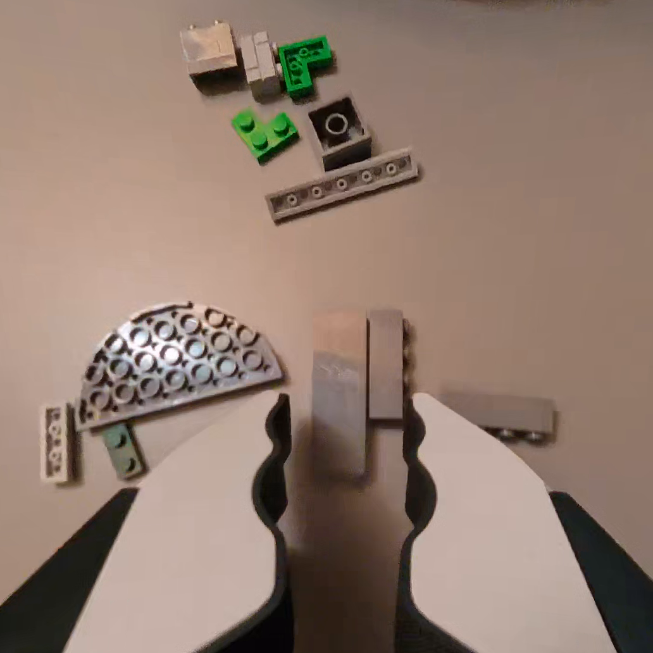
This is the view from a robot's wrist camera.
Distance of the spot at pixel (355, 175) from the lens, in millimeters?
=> roughly 173 millimeters
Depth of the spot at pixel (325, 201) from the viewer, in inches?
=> roughly 6.8 inches
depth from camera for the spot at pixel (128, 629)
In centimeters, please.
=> roughly 6.1 centimeters
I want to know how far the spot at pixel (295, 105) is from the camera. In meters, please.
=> roughly 0.188 meters
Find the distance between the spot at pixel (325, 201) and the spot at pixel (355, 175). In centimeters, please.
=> roughly 1.2 centimeters
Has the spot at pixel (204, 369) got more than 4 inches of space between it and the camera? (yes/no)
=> yes
